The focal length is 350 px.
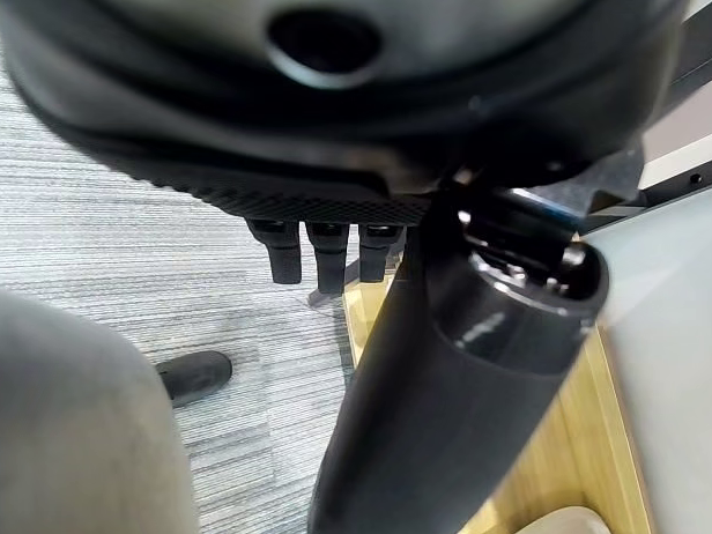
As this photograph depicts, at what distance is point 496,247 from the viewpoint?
0.204 ft

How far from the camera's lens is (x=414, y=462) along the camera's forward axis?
0.230 feet

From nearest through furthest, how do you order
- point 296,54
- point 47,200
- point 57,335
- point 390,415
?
point 296,54 < point 390,415 < point 57,335 < point 47,200

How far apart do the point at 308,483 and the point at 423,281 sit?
1.970 feet

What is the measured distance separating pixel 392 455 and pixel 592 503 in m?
0.470

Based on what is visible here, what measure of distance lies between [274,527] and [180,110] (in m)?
0.637

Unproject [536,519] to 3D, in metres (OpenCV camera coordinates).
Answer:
(0.196, 0.274, 0.358)

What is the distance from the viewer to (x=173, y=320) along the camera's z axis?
530 millimetres

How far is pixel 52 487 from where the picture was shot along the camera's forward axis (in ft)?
0.395

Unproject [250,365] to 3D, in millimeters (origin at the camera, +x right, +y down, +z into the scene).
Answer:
(-166, 156, 554)

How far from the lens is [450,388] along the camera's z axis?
62 mm

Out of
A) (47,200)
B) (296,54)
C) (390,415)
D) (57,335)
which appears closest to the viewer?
(296,54)

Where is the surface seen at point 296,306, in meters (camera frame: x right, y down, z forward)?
(-0.101, 0.068, 0.598)

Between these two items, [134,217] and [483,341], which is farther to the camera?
[134,217]

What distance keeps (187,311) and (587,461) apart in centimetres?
57.1

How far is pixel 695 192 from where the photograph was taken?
335 mm

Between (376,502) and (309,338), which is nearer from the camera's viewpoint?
(376,502)

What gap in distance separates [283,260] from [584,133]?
125mm

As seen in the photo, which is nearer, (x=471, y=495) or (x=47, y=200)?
(x=471, y=495)

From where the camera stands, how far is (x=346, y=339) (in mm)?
622

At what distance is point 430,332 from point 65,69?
0.065m

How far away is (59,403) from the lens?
0.144 meters

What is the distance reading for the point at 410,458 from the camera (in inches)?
2.76
